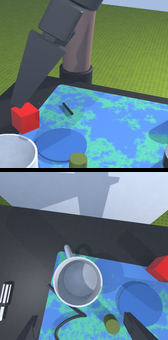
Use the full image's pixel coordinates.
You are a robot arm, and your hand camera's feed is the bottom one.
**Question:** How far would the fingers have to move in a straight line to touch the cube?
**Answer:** The gap is 8.8 inches.

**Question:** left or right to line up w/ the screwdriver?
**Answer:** Left for the screwdriver.

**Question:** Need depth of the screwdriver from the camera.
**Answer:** About 11.8 inches from the camera.

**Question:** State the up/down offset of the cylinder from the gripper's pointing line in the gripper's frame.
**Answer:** It's 4.6 inches down.

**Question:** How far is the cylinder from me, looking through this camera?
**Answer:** The depth is 9.7 inches.

